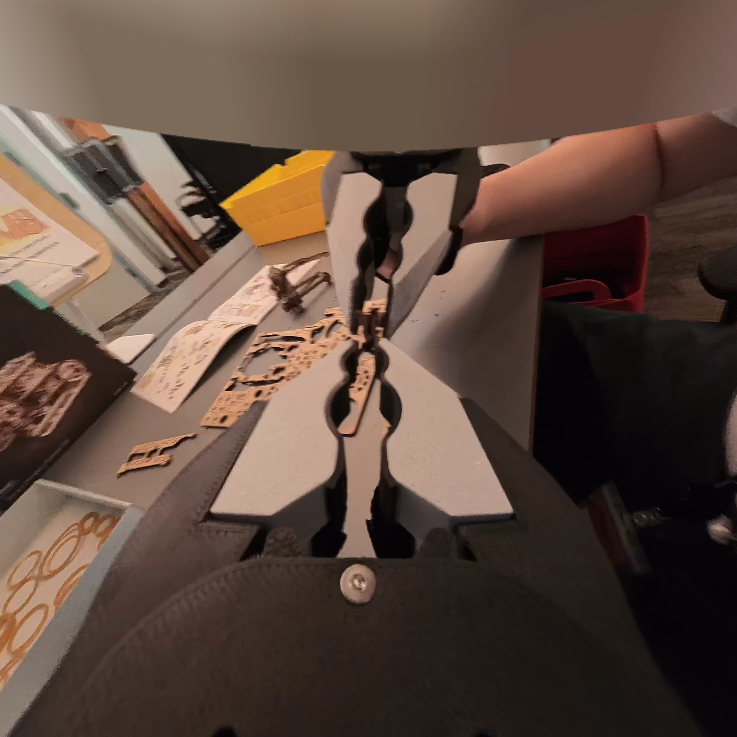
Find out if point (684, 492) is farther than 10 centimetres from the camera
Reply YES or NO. YES
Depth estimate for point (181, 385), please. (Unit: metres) 0.37 metres
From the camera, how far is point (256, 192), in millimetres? 569 millimetres
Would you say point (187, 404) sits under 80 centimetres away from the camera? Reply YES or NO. YES
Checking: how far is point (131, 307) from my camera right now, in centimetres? 382 centimetres
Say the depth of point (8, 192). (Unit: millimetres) 421 millimetres
